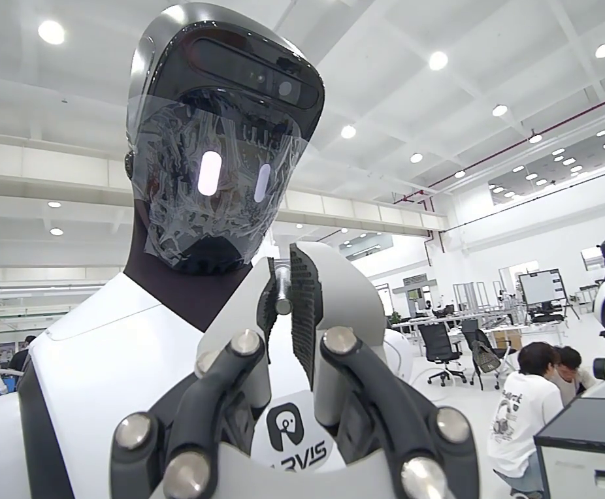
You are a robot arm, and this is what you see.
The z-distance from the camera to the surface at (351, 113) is 179 inches.
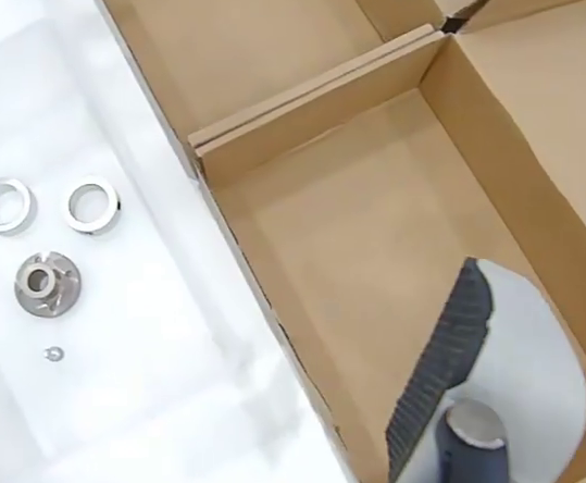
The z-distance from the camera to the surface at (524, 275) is 17 inches.
